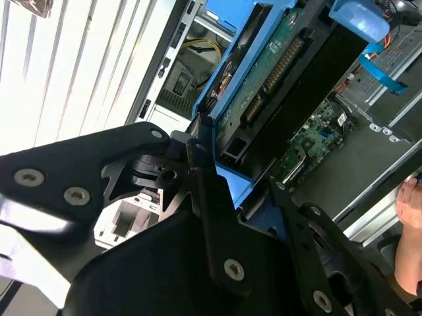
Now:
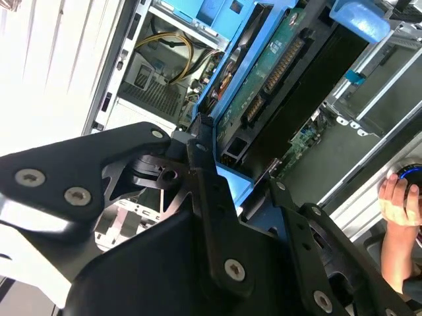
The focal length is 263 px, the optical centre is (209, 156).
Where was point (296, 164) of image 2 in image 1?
[317, 168]
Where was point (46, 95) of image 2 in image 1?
[70, 99]
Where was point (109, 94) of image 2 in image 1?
[148, 101]
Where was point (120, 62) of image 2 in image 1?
[162, 70]
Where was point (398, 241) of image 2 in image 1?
[414, 243]
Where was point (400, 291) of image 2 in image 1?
[414, 293]
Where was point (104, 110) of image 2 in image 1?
[142, 116]
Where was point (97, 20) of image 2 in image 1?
[125, 25]
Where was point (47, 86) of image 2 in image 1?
[72, 91]
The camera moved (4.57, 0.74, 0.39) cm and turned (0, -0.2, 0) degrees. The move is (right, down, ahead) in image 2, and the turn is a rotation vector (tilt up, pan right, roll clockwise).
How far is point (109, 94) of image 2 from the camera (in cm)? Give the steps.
Same point in image 1: (148, 101)
Lens distortion: small
With the camera's turn undone = (148, 101) rotated by (0, 0.2, 0) degrees = (149, 101)
Parallax in x = 149 − 109 = 40 px
Pixels from centre = 149 − 209 = -60 px
Depth = (focal length × move right − pixels from centre × move ahead) ÷ parallax = (263 × 4.57 − (-60) × 0.39) ÷ 40 = (1201.91 − (-23.4)) ÷ 40 = 1225.31 ÷ 40 = 30.6 cm
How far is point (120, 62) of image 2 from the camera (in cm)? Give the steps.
Same point in image 1: (162, 70)
Lens distortion: small
With the camera's turn undone = (162, 70) rotated by (0, 0.2, 0) degrees = (163, 70)
Parallax in x = 163 − 120 = 43 px
Pixels from centre = 163 − 209 = -46 px
Depth = (focal length × move right − pixels from centre × move ahead) ÷ parallax = (263 × 4.57 − (-46) × 0.39) ÷ 43 = (1201.91 − (-17.94)) ÷ 43 = 1219.85 ÷ 43 = 28.4 cm
